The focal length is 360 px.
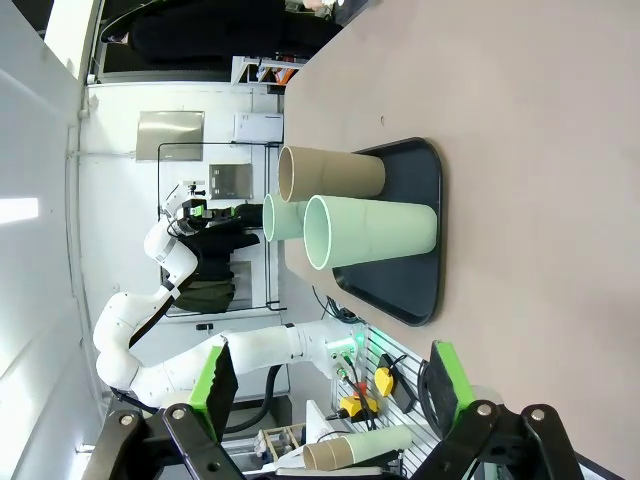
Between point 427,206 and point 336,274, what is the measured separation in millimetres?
323

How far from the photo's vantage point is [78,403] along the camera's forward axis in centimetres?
297.1

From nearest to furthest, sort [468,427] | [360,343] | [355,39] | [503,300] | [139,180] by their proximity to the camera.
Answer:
[468,427] → [503,300] → [355,39] → [360,343] → [139,180]

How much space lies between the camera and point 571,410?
262 millimetres

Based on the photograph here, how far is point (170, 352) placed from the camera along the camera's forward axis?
13.214 ft

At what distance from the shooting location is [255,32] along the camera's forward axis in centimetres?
197.4

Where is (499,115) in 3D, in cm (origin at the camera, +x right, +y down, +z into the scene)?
(19.1, -14.7, 34.2)

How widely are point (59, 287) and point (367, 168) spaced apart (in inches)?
140.75

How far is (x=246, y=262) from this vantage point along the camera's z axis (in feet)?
14.264

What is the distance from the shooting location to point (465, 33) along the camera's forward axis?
1.198ft

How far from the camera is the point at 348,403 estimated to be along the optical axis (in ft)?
3.010

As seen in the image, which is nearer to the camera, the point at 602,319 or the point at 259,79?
the point at 602,319

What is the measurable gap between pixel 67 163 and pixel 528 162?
4086 millimetres

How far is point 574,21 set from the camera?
22.7 cm

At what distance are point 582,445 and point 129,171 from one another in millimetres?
4352

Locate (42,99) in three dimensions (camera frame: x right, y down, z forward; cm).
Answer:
(-241.5, -130.8, 225.3)

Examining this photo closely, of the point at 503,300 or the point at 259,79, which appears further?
the point at 259,79
